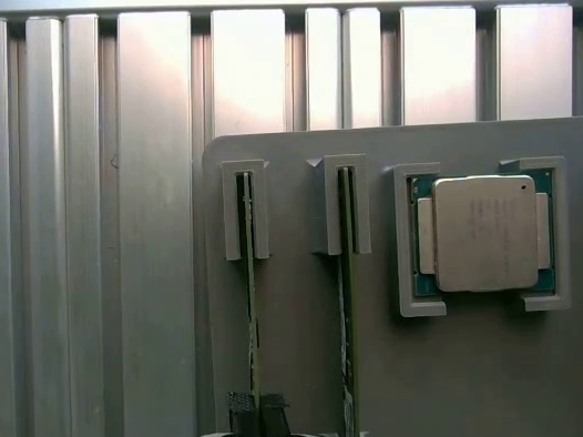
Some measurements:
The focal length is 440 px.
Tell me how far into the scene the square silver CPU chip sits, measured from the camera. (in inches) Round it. 6 in
